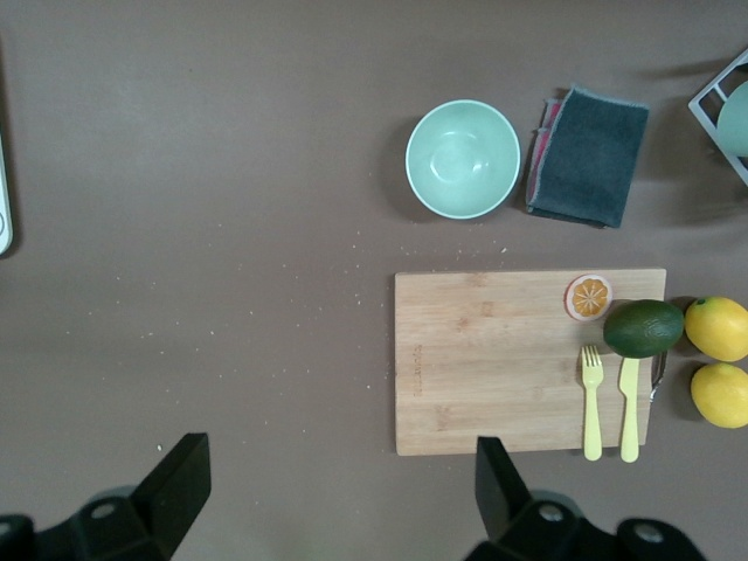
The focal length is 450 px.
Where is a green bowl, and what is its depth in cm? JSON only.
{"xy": [463, 146], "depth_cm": 49.9}
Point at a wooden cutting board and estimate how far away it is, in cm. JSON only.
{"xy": [489, 341], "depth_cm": 54.8}
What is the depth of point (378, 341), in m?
0.56
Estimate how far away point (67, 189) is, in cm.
51.0
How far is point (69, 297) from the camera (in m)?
0.54
